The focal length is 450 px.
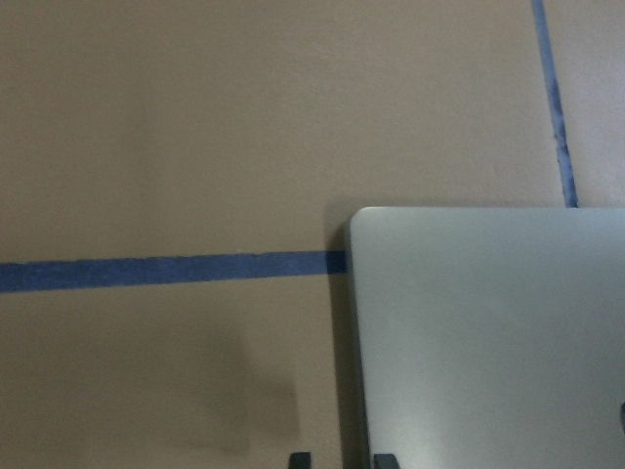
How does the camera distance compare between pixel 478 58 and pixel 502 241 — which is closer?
pixel 502 241

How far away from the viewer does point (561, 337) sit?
0.215m

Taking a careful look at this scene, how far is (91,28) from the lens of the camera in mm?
176

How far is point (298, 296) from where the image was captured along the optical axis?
0.605ft

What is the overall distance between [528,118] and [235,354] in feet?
0.633

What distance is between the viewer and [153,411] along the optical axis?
0.162 metres

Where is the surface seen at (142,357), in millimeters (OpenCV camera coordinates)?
(-61, 43, 163)

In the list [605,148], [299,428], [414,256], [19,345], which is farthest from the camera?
[605,148]

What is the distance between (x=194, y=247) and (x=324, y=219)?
0.181 feet

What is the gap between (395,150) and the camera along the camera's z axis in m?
0.212

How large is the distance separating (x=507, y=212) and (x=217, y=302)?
0.144m

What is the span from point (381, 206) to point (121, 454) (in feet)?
0.459

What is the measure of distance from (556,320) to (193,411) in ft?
0.553

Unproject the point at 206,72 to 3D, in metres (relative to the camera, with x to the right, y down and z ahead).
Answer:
(-0.044, -0.068, 0.188)

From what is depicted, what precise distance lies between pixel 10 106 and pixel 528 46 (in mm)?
250

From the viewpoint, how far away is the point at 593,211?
0.239 meters

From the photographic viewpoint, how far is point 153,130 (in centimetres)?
17.7

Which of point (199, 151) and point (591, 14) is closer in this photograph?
point (199, 151)

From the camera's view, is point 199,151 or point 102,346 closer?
point 102,346

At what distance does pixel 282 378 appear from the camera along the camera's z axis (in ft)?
0.583

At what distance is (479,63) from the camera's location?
23.6 cm

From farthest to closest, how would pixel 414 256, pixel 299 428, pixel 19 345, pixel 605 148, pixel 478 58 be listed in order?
pixel 605 148, pixel 478 58, pixel 414 256, pixel 299 428, pixel 19 345

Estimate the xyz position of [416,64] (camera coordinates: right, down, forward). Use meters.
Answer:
(0.051, -0.085, 0.223)
